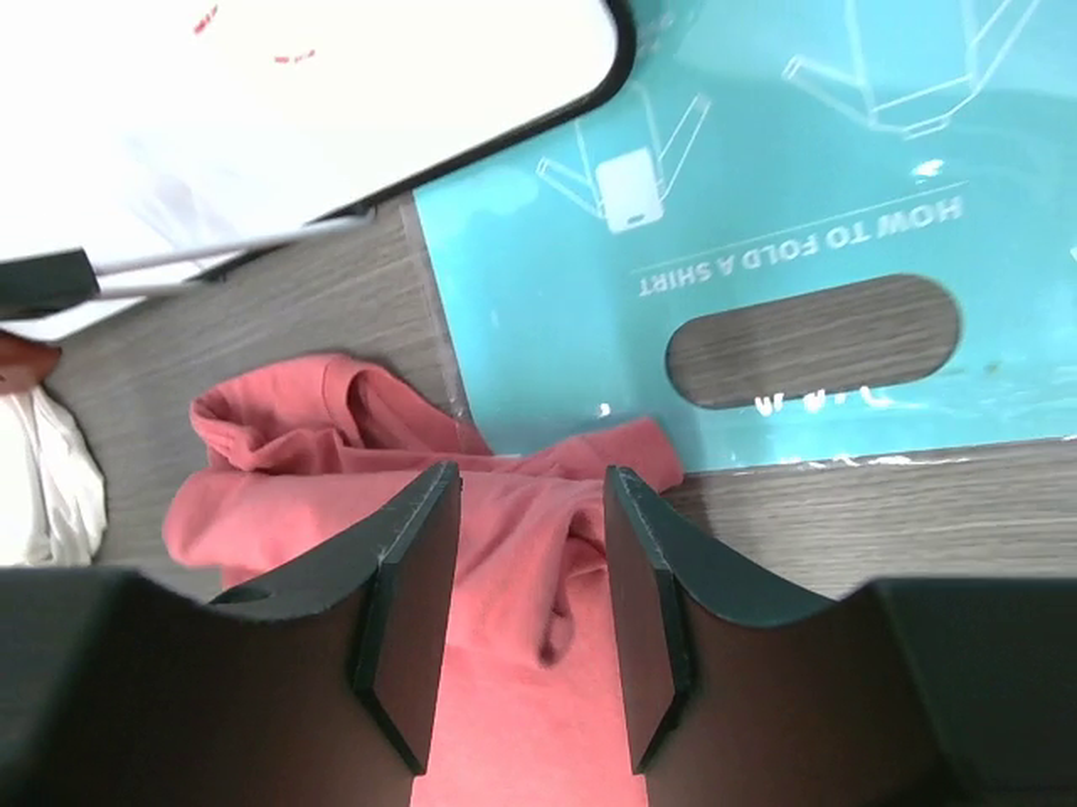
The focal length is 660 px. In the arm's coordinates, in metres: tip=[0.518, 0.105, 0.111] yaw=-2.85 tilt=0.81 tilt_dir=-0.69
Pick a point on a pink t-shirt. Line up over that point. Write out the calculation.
Pink t-shirt: at (285, 490)
Spot straight below the gripper: (668, 405)
Gap right in the image ≈ -0.146 m
Gap up in the image ≈ -0.045 m
Image right, in the arm's axes = (cos(yaw), sin(yaw)) = (cos(-2.85), sin(-2.85)) = (-0.958, -0.287)
Image up, in the arm's axes = (-sin(yaw), cos(yaw)) = (0.287, -0.958)
Move = gap right × image right + gap up × image up = -0.146 × (-0.958, -0.287) + (-0.045) × (0.287, -0.958) = (0.127, 0.085) m
New position = tip + move = (0.518, 0.105) + (0.127, 0.085) = (0.645, 0.190) m
Length of the move = √(0.127² + 0.085²) = 0.153 m
Lined up before the move (within 0.02 m)? 0.153 ≥ 0.02, so no
